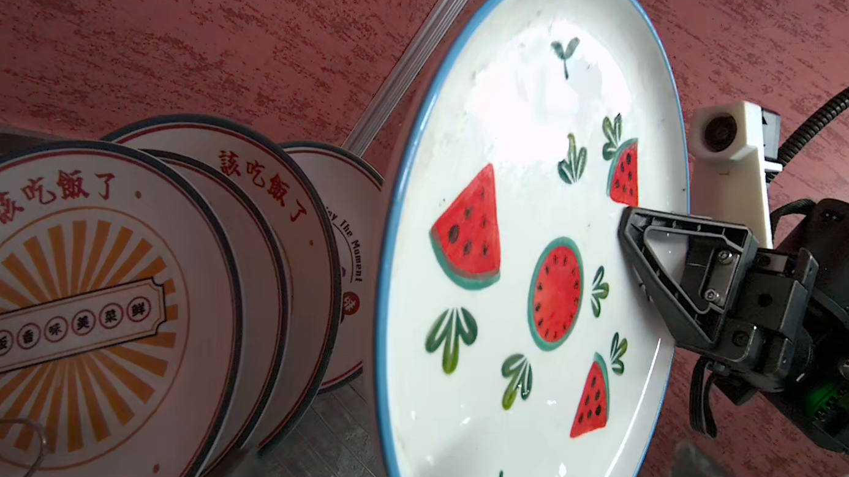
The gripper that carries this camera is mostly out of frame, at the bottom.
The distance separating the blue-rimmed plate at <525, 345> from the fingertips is 62 millimetres.
